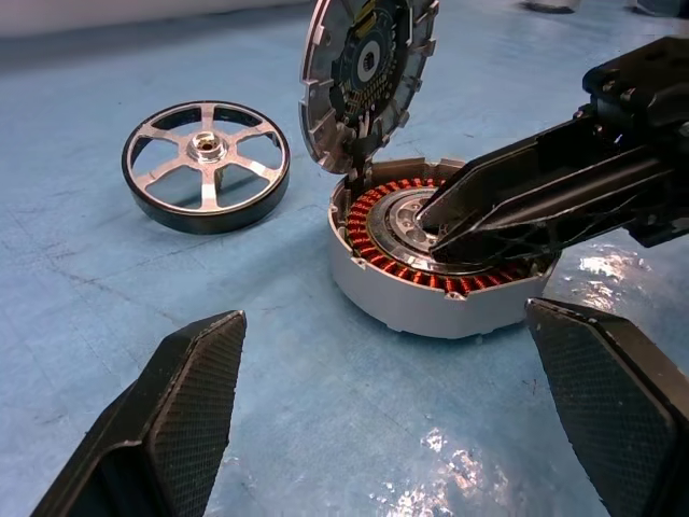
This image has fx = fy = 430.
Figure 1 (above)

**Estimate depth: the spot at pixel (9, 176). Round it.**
approx. 24 centimetres

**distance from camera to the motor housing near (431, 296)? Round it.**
approx. 14 centimetres

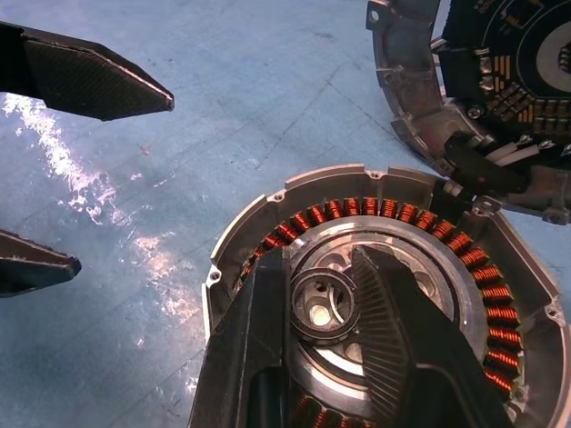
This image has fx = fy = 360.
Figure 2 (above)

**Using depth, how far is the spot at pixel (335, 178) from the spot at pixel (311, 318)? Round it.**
approx. 5 centimetres

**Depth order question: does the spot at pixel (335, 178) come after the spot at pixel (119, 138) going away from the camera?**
no

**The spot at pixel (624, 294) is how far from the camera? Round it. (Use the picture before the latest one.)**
approx. 18 centimetres

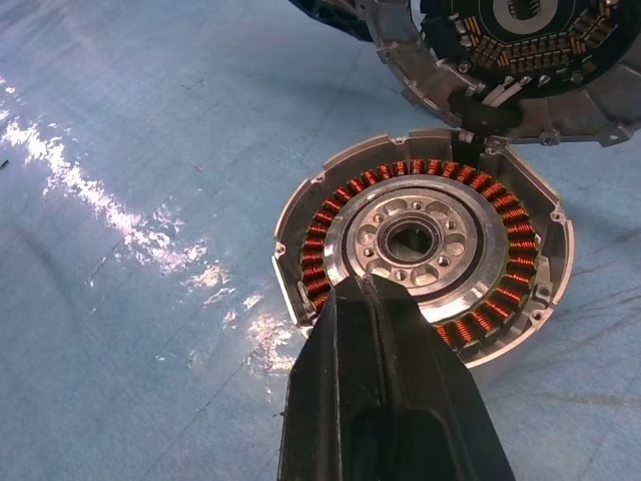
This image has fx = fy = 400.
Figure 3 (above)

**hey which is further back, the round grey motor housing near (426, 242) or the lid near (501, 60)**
the round grey motor housing

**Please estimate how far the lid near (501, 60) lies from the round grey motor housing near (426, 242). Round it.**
approx. 6 centimetres

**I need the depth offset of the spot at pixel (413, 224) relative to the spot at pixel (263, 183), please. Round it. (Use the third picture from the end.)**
approx. -7 centimetres

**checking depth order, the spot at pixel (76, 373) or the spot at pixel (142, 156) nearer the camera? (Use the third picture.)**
the spot at pixel (76, 373)

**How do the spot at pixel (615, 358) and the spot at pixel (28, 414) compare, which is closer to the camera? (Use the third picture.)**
the spot at pixel (615, 358)

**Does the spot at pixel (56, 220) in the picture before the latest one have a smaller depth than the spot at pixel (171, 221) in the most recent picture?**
yes

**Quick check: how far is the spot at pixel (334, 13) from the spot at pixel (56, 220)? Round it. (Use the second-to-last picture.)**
approx. 24 centimetres

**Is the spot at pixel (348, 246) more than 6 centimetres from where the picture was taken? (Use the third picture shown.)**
yes

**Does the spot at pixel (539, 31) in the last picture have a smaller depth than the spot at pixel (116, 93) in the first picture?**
yes

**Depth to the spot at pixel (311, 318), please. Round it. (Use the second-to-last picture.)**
approx. 11 centimetres

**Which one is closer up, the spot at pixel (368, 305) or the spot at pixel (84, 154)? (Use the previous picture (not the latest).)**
the spot at pixel (368, 305)

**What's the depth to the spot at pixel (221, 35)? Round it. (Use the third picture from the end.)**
approx. 45 centimetres

